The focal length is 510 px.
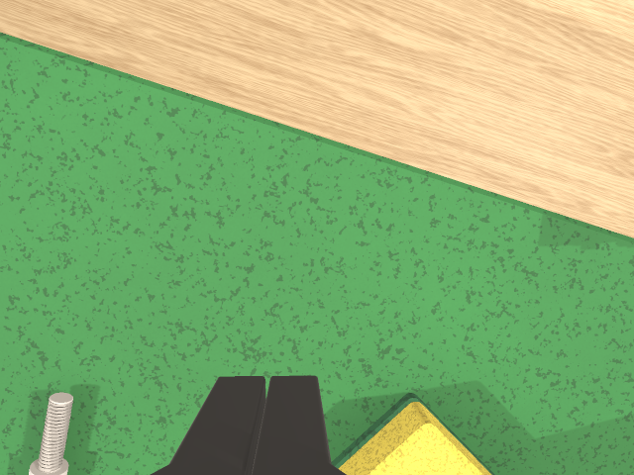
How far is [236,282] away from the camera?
7.19 inches

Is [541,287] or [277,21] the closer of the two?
[541,287]

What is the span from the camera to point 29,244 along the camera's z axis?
0.17 metres

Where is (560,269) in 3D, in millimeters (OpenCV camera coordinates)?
(91, 12, 191)

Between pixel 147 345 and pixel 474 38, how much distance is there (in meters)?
0.87

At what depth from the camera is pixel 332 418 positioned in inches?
7.61

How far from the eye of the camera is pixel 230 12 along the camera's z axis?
0.85 meters

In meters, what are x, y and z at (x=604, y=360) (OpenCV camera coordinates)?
(0.112, 0.048, 0.198)

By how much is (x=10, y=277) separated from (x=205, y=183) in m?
0.07

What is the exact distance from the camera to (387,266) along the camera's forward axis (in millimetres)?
186

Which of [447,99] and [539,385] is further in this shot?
[447,99]

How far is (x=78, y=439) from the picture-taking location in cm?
18.7

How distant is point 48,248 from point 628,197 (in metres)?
1.04

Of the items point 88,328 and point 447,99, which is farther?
point 447,99

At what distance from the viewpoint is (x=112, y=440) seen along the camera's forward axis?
188 mm

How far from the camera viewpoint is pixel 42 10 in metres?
0.83

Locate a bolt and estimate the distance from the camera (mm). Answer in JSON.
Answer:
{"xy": [54, 437], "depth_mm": 176}

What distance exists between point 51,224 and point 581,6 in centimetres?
99.6
